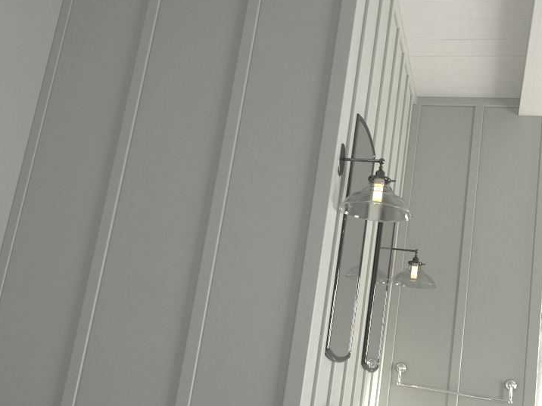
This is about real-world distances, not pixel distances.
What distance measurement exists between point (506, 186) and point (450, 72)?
0.69m

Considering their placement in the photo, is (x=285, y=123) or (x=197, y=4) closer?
(x=285, y=123)

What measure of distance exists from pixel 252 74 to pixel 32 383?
4.23 ft

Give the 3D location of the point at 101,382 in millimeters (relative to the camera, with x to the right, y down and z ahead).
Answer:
(-549, 584, 2140)

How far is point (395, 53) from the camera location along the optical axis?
3144mm

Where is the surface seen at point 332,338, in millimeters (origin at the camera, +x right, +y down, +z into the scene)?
(206, 455, 2248)

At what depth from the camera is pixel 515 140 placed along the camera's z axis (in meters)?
3.76

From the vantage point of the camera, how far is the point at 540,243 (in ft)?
11.7

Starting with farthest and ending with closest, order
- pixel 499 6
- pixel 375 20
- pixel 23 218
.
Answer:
pixel 499 6
pixel 375 20
pixel 23 218

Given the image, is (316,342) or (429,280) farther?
(429,280)

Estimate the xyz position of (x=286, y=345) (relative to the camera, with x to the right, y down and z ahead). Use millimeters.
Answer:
(46, 430, 2007)

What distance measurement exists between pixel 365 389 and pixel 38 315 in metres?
1.50

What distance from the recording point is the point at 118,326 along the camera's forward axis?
7.15 ft

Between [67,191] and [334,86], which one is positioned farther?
[67,191]

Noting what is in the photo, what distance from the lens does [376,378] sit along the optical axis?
11.2 feet

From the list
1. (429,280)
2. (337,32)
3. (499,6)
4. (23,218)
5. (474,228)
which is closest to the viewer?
(337,32)

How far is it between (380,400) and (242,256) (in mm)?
1813

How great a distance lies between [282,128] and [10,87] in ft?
3.30

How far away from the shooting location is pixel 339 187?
225 centimetres

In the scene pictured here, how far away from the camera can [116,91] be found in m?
2.44

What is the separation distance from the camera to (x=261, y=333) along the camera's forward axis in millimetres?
2039

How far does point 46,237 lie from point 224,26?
98cm

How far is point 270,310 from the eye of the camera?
6.72 ft
